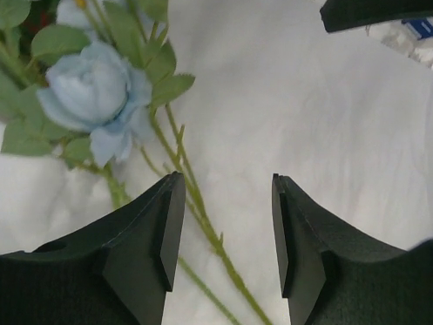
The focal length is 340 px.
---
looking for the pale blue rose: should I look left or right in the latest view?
left
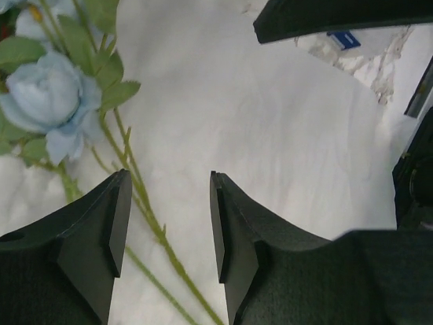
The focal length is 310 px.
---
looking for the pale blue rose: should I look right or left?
left
